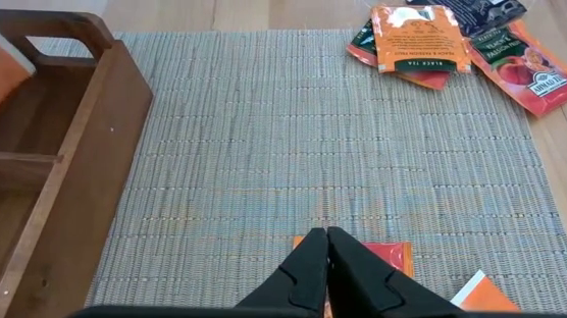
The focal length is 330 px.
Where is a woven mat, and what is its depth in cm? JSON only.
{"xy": [318, 133], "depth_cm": 22.4}
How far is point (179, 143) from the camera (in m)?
0.220
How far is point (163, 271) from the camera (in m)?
0.183
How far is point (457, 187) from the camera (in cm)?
20.5
